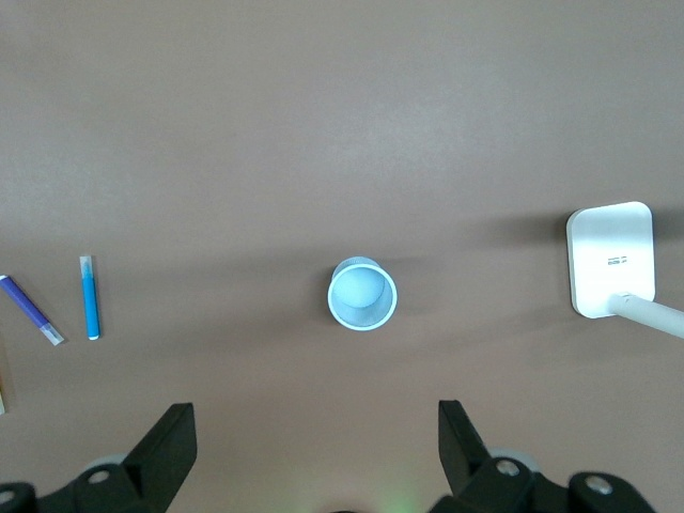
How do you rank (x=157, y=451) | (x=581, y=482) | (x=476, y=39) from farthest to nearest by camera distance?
(x=476, y=39) > (x=157, y=451) > (x=581, y=482)

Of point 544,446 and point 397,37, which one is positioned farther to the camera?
point 544,446

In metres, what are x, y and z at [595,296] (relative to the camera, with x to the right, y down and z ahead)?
(0.379, 0.058, 0.619)

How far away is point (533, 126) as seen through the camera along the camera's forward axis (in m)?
0.591

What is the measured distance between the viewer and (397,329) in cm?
64.3

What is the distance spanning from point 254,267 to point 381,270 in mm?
207

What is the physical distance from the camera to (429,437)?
26.52 inches

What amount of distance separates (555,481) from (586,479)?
73.2cm

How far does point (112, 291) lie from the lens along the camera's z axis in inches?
24.99

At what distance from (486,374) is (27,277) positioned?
732mm

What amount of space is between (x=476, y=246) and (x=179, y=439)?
0.552 metres

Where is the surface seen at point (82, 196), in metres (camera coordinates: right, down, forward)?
(-0.390, -0.093, 0.611)

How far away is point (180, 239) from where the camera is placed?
0.621m

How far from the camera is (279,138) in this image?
1.954 ft

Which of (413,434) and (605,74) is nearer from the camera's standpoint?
(605,74)

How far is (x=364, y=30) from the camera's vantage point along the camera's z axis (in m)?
0.571

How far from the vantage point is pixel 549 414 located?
26.18 inches

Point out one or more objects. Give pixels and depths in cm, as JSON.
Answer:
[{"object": "blue marker", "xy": [91, 298], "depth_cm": 62.6}, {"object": "blue cup", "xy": [362, 294], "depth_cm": 62.0}]
